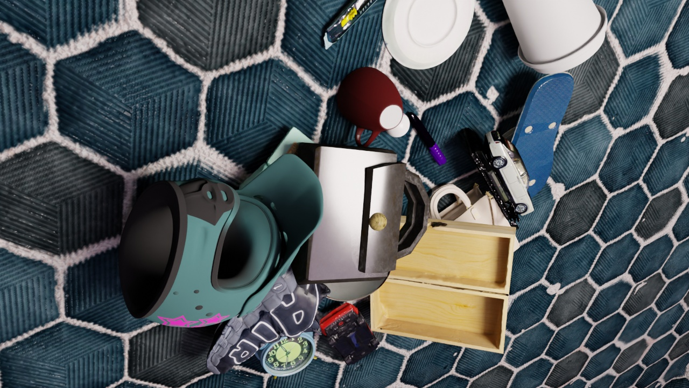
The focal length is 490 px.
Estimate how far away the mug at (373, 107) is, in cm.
71.9
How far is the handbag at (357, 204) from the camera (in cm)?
71.0
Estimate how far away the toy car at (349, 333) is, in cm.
98.8
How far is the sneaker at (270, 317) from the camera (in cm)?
81.2
